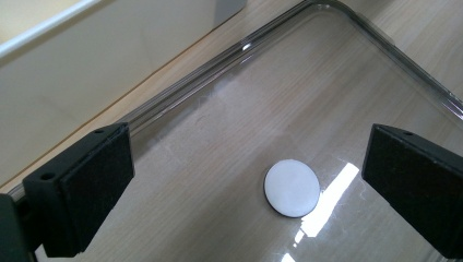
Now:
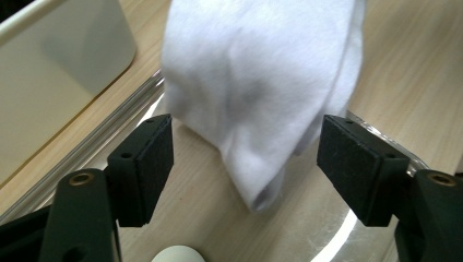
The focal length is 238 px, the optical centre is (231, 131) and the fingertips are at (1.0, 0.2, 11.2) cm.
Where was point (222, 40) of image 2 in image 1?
out of view
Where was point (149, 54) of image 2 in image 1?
[256, 3]
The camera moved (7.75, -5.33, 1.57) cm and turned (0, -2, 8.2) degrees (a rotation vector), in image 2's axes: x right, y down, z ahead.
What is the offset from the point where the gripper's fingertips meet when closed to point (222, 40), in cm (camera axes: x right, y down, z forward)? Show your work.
Same point in image 1: out of view, so can't triangulate
Estimated depth ~ 10.7 cm
Right of the camera = (x - centre x) * depth / focal length = (222 - 231) * 10.7 / 238 = -0.4 cm
Down from the camera = (y - centre y) * depth / focal length = (40 - 131) * 10.7 / 238 = -4.1 cm
Offset = (right, down, depth) - fingertips = (-0.4, -4.1, 10.7) - (1.0, 0.2, 11.2) = (-1.4, -4.3, -0.5) cm
Between the fingers? no
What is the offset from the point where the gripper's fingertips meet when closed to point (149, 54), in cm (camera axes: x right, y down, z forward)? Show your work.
Same point in image 1: (256, 3)
Lens distortion: small
With the camera's turn undone = (256, 3) rotated by (0, 2, -8.2) degrees = (246, 0)
Shift in x = 246 - 149 = 97 px
Pixels from centre = 246 - 231 = 15 px
Depth = (focal length * move right - pixels from centre * move ahead) / shift = (238 * 7.75 - 15 * 1.57) / 97 = (1844.5 - 23.55) / 97 = 1820.95 / 97 = 18.8 cm
Right of the camera = (x - centre x) * depth / focal length = (149 - 231) * 18.8 / 238 = -6.5 cm
Down from the camera = (y - centre y) * depth / focal length = (54 - 131) * 18.8 / 238 = -6.1 cm
Offset = (right, down, depth) - fingertips = (-6.5, -6.1, 18.8) - (1.0, 0.2, 11.2) = (-7.5, -6.3, 7.6) cm
Between the fingers? no
